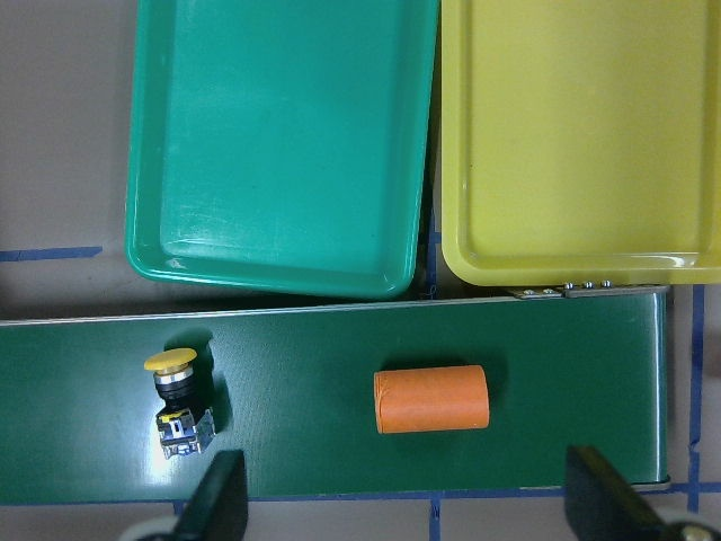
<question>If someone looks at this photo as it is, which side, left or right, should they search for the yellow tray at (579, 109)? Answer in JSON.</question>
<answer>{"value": "right"}</answer>
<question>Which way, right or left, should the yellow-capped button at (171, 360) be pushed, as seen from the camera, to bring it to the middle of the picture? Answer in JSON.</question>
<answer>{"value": "right"}</answer>
